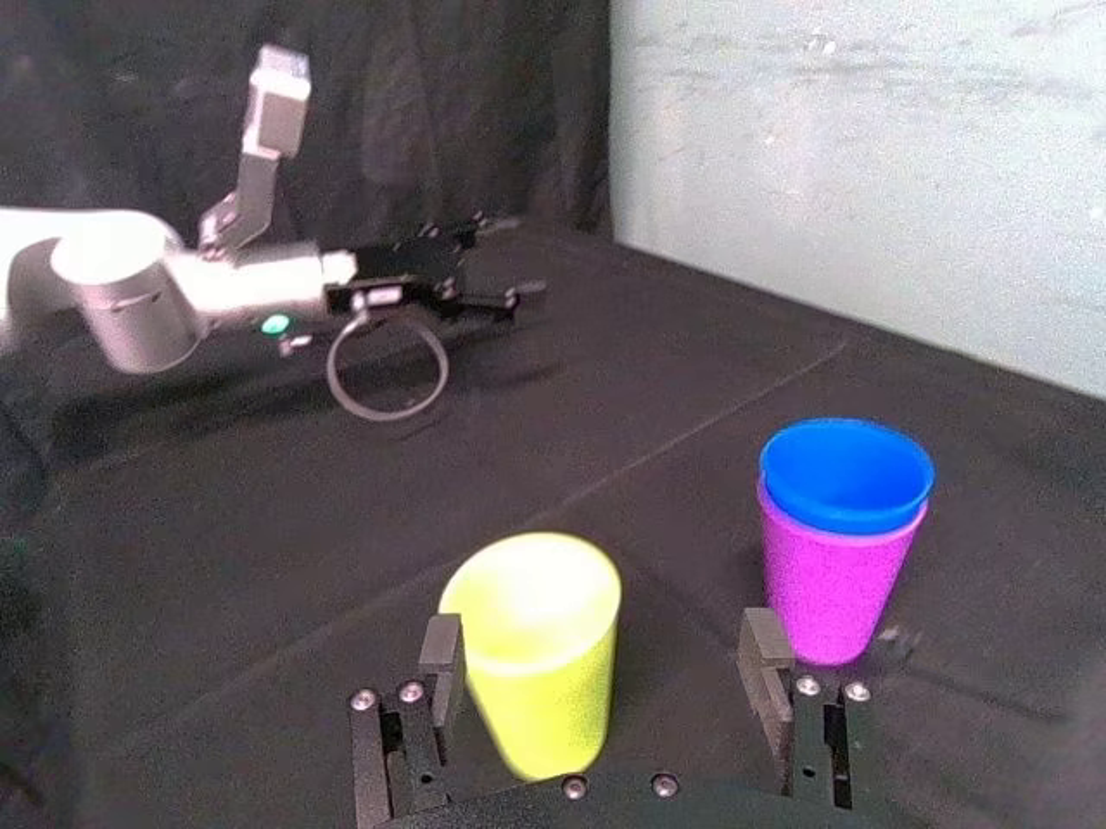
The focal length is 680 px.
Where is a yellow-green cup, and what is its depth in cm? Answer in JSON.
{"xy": [536, 596], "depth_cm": 27.4}
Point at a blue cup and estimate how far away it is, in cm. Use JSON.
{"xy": [842, 475], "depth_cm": 30.7}
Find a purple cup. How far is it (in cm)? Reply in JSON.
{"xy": [826, 579], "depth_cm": 26.5}
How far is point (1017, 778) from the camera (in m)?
0.252
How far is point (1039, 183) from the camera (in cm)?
66.6
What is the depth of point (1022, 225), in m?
0.693
